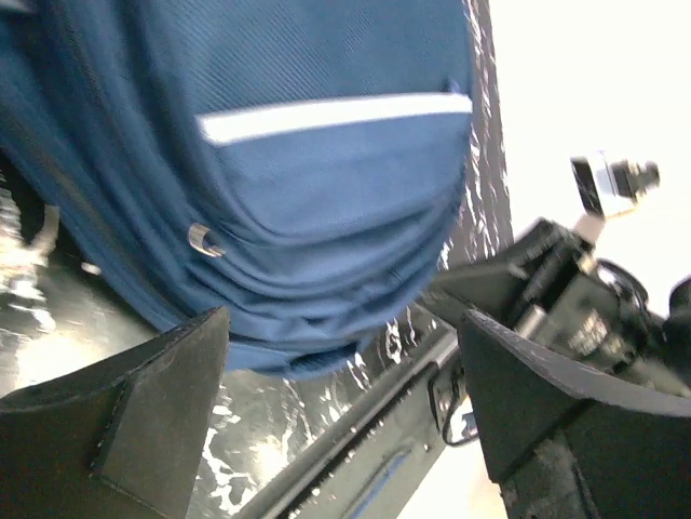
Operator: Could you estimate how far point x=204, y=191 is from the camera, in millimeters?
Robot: 166 mm.
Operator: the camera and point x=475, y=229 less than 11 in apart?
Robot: No.
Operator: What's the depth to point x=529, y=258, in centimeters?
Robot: 28.1 cm.
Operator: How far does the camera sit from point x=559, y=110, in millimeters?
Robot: 662 mm.
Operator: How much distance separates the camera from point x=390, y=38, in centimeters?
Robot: 24.1 cm.
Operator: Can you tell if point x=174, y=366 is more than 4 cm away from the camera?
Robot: Yes.
